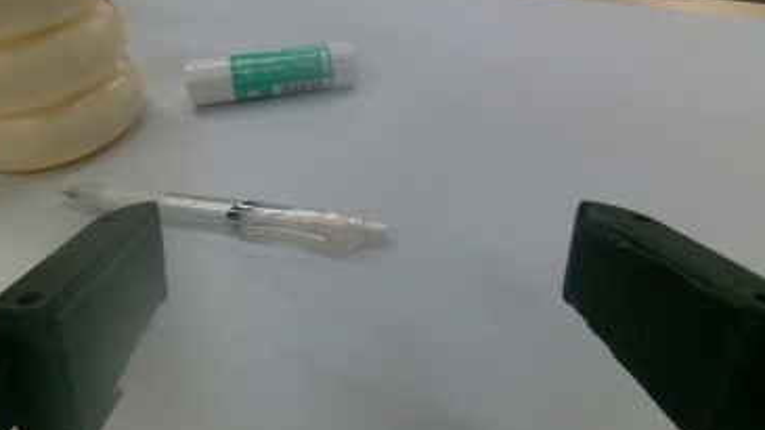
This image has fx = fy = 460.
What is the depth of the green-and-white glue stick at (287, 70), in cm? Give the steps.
Real size ≈ 9.3 cm
Edges: (188, 84), (354, 62)
Size in pixels = √((354 - 188)² + (84 - 62)²) = 167 px
Distance = focal length · real size / size in pixels = 460 · 9.3 / 167 = 25.6 cm
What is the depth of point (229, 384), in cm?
14.0
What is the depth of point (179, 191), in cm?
20.9
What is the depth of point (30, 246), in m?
0.189
